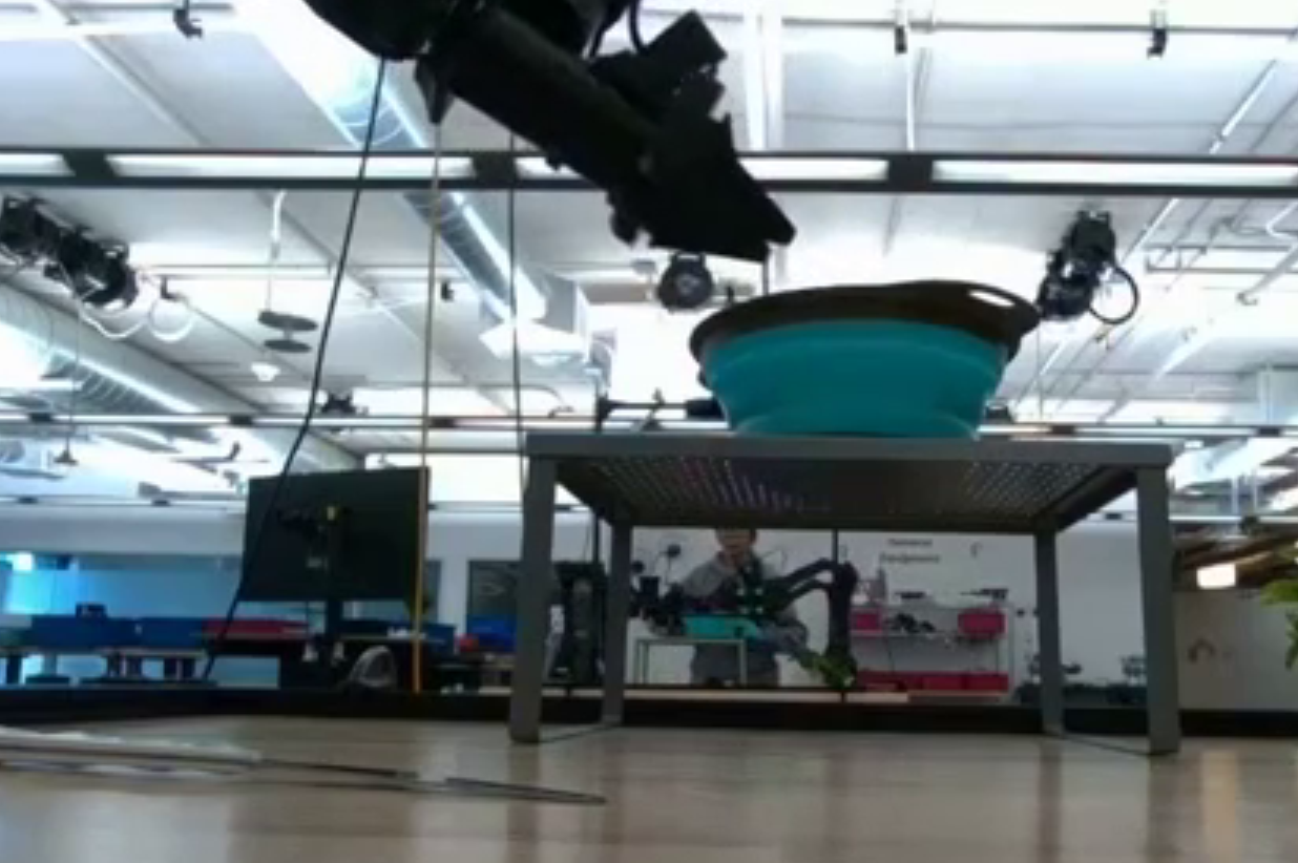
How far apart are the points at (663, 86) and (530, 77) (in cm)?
7.5
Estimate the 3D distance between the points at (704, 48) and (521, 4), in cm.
10.7
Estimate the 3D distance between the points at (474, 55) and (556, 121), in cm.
5.3
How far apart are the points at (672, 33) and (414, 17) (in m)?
0.140
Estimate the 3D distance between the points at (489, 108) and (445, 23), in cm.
7.4
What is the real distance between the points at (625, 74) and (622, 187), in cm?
6.2
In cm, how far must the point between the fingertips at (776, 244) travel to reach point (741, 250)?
3.2
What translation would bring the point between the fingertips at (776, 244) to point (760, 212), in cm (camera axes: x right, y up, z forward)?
-0.9, 0.5, -4.2
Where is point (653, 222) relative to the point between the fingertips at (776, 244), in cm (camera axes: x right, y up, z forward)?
-7.9, 1.9, 1.7
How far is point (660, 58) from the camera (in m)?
0.588
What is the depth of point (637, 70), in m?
0.587
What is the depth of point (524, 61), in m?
0.566
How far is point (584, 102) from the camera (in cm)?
57.6
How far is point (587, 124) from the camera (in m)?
0.579
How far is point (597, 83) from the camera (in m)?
0.580
